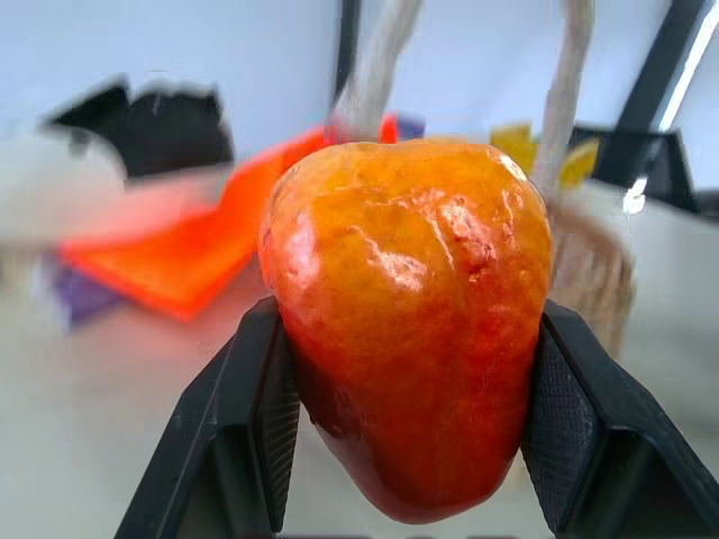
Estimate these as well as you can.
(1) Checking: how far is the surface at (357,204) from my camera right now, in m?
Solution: That's 0.07 m.
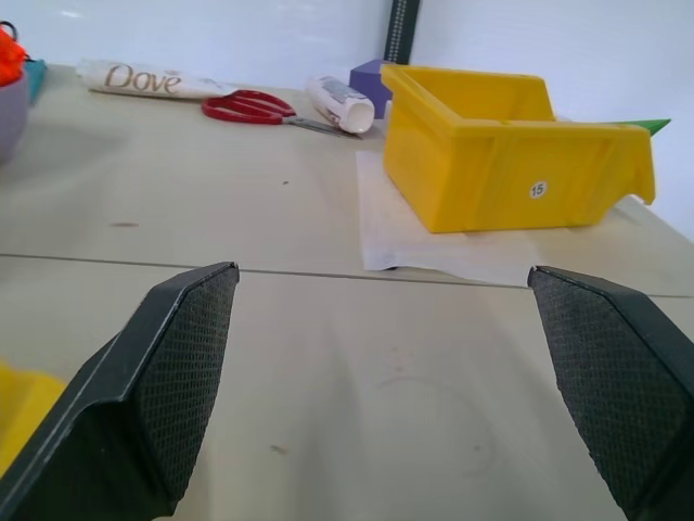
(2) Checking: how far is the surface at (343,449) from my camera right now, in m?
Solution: That's 0.15 m.
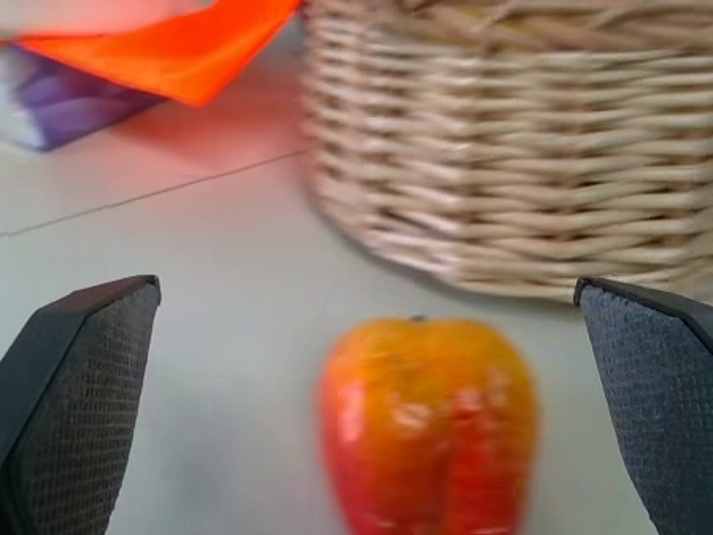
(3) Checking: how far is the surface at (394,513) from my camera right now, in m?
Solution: That's 0.14 m.
